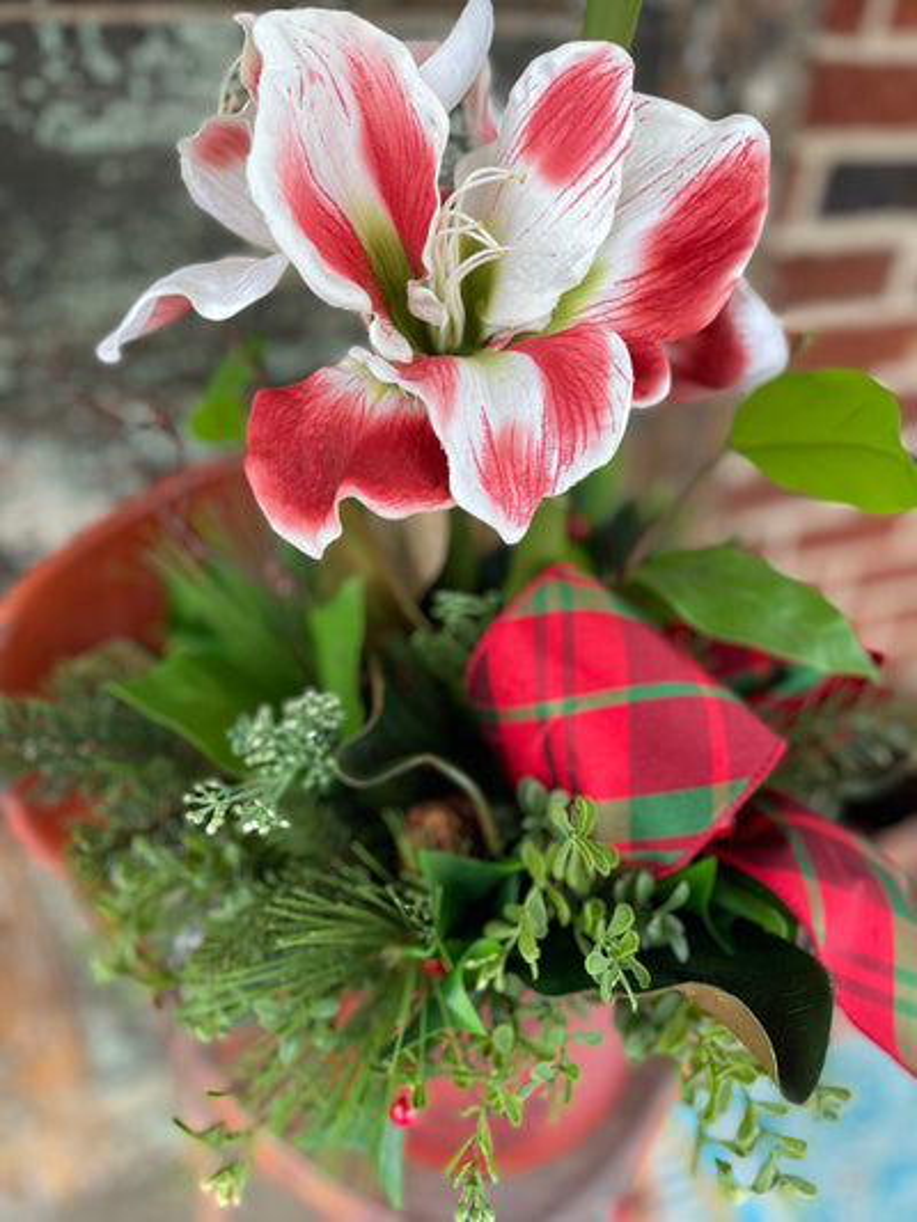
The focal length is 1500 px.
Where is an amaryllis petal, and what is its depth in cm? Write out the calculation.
Pixel: (347, 157)
Edge pixels: (317, 10), (377, 312)
Apparent size = √((377 − 317)² + (312 − 10)²) = 308 px
Physical size ≈ 11.0 cm
Distance = focal length × physical size ÷ apparent size = 1500 × 11.0 ÷ 308 = 53.6 cm
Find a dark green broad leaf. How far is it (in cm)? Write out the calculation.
Pixel: (730, 993)
Edge pixels: (542, 943), (828, 1023)
Apparent size = √((828 − 542)² + (1023 − 943)²) = 297 px
Physical size ≈ 11.5 cm
Distance = focal length × physical size ÷ apparent size = 1500 × 11.5 ÷ 297 = 58.1 cm
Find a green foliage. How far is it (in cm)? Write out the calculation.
Pixel: (750, 608)
Edge pixels: (640, 565), (874, 663)
Apparent size = √((874 − 640)² + (663 − 565)²) = 254 px
Physical size ≈ 10.9 cm
Distance = focal length × physical size ÷ apparent size = 1500 × 10.9 ÷ 254 = 64.4 cm
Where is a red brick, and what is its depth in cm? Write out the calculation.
Pixel: (831, 276)
Edge pixels: (773, 285), (890, 264)
Apparent size = √((890 − 773)² + (285 − 264)²) = 119 px
Physical size ≈ 8.4 cm
Distance = focal length × physical size ÷ apparent size = 1500 × 8.4 ÷ 119 = 105.9 cm
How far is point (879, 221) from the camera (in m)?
1.04
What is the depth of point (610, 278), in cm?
56.9
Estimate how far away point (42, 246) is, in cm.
87.8
